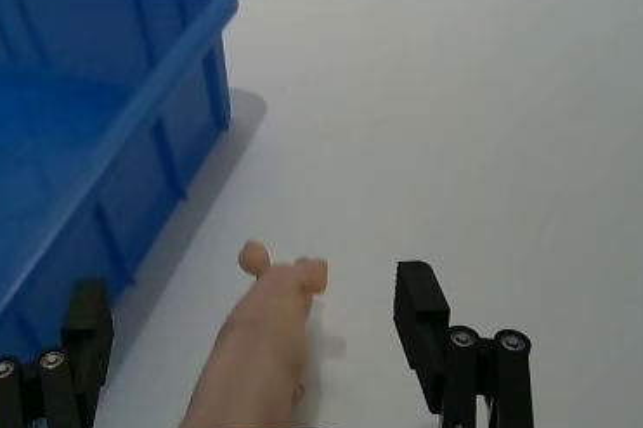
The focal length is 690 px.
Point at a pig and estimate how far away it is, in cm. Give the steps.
Position in the image: (262, 349)
Edge pixels: (215, 339), (305, 372)
Apparent span = sqrt((305 - 215)**2 + (372 - 339)**2) = 96 px
Real span ~ 2.9 cm
Depth = focal length * real span / apparent span = 690 * 2.9 / 96 = 20.8 cm
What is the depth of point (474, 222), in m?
0.285
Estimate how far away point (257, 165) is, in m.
0.322
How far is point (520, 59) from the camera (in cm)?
35.5
